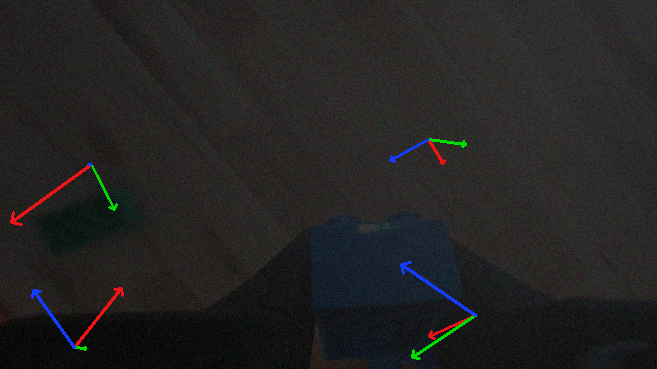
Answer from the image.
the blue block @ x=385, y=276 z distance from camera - 7.1 cm
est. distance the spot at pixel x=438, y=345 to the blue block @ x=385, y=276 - 2.6 cm
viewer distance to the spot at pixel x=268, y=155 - 25.1 cm
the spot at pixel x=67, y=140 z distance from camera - 25.2 cm
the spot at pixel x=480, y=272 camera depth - 7.4 cm
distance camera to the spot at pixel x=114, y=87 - 24.7 cm
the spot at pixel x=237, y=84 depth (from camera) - 24.5 cm
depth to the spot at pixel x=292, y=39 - 24.0 cm
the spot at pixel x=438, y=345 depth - 8.0 cm
